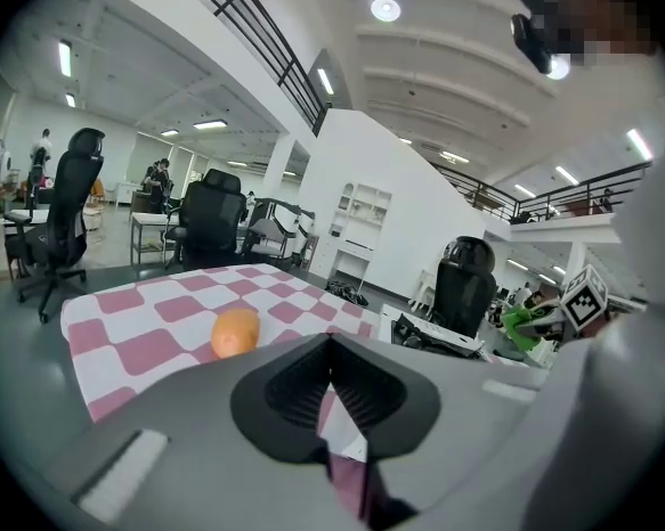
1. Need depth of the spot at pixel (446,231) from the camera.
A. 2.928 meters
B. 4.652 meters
A
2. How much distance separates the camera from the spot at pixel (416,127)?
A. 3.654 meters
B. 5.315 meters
B
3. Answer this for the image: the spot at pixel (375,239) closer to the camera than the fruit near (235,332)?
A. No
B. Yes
A
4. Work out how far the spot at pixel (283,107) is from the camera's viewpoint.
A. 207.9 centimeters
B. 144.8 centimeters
A
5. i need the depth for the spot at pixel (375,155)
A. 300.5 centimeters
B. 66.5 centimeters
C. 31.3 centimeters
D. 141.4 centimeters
A
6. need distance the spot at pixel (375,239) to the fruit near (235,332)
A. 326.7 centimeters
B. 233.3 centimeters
A
